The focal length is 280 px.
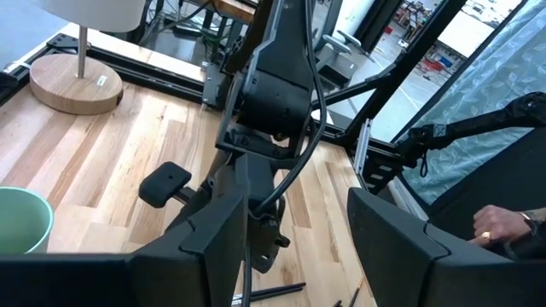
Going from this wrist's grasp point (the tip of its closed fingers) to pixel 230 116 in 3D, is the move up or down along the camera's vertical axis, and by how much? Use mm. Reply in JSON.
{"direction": "up", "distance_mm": 54}

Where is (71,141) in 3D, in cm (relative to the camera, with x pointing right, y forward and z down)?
(-32.8, 44.0, -2.3)

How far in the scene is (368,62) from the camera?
12.620 feet

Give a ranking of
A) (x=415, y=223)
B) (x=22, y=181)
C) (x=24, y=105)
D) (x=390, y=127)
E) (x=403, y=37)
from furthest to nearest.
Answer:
1. (x=403, y=37)
2. (x=390, y=127)
3. (x=24, y=105)
4. (x=22, y=181)
5. (x=415, y=223)

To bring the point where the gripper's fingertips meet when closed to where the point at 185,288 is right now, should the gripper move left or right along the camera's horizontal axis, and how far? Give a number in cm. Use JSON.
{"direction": "left", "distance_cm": 2.7}

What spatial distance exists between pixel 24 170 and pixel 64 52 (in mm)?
323

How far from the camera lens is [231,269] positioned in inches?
3.26

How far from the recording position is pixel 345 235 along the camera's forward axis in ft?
1.81

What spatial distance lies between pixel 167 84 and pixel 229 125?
46.1 cm

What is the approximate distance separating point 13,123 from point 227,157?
1.296 ft

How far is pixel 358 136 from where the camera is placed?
775mm

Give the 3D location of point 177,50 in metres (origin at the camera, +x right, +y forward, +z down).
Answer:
(-0.837, 2.377, -0.907)

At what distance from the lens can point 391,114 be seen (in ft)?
10.86

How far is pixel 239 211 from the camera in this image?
0.09 meters

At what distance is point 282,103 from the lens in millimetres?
247

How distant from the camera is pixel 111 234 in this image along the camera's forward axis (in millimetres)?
365

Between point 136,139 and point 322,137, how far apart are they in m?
0.48

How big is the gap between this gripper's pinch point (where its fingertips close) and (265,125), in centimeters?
15.0

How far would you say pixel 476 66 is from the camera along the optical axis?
201.0 centimetres

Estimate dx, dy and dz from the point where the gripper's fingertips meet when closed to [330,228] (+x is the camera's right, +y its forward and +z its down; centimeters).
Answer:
(10.1, 44.0, 12.7)

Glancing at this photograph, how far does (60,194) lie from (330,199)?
48.5cm

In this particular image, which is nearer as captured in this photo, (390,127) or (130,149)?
(130,149)

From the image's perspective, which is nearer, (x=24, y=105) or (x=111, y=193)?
(x=111, y=193)

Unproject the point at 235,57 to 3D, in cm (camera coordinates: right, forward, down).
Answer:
(-8.3, 57.4, -20.4)

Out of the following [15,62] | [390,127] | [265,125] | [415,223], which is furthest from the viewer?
[390,127]

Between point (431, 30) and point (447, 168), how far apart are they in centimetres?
176.2

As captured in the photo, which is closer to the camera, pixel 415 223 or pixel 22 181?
pixel 415 223
